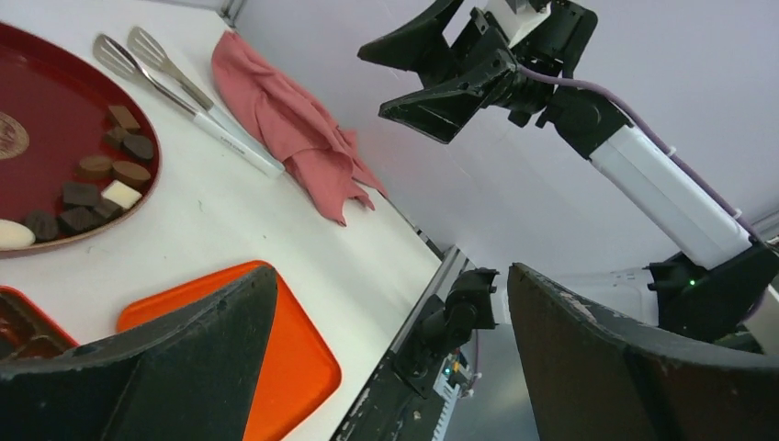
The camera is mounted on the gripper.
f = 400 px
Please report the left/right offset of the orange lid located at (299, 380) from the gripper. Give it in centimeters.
10.6 centimeters left

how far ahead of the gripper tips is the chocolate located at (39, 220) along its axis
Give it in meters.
roughly 0.143 meters

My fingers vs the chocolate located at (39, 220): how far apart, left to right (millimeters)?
312 millimeters left

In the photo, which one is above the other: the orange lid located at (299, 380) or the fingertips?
the fingertips

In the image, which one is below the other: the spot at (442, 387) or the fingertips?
the spot at (442, 387)

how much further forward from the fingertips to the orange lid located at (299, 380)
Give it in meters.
roughly 0.064 meters

